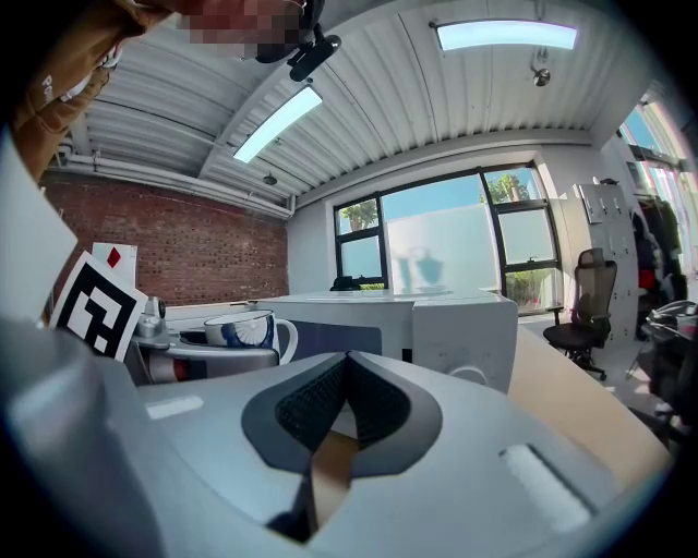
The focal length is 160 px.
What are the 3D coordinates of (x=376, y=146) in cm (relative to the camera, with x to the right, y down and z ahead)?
(37.6, -183.4, 196.2)

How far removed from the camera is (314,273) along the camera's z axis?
303.5 cm

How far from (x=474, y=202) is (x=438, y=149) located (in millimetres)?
904

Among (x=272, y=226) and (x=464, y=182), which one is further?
(x=272, y=226)

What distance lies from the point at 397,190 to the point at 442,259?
1.368m

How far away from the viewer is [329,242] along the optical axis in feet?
9.650

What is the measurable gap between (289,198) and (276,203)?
0.314 m

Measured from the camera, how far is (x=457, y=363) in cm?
13.1

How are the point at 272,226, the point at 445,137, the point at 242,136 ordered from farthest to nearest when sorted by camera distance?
the point at 272,226, the point at 445,137, the point at 242,136

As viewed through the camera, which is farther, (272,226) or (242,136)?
(272,226)

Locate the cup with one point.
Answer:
(242, 331)

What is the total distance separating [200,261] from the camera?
198.2 cm

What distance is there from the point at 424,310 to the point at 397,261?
2.506 metres

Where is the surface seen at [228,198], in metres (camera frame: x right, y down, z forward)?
(-1.998, -1.274, 2.203)

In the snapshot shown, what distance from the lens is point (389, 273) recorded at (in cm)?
257.3

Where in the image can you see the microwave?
(410, 322)

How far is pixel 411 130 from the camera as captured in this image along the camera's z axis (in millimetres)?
1635

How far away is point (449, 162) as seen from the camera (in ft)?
6.009

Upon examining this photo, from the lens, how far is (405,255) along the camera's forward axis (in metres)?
2.483
